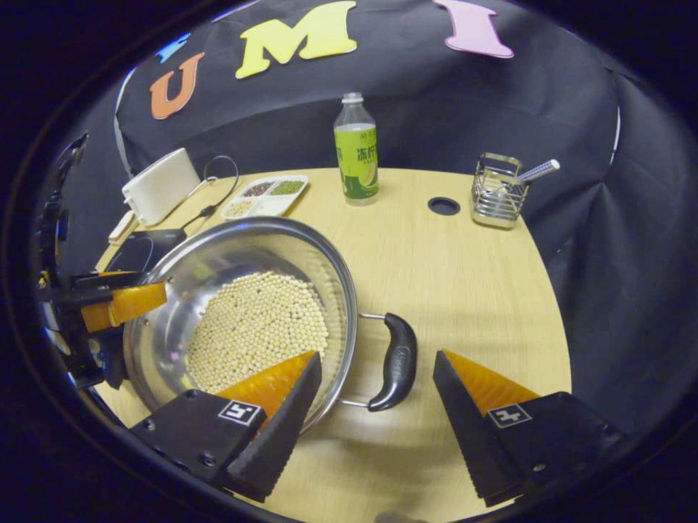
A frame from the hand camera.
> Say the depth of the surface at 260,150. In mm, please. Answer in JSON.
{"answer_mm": 660}
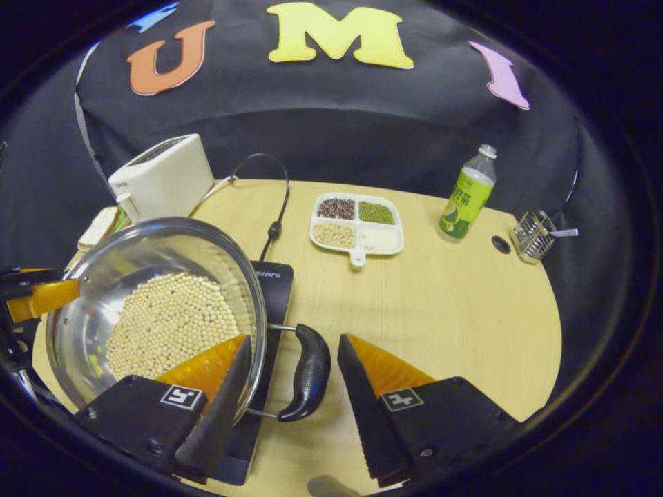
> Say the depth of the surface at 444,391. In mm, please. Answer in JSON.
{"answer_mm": 65}
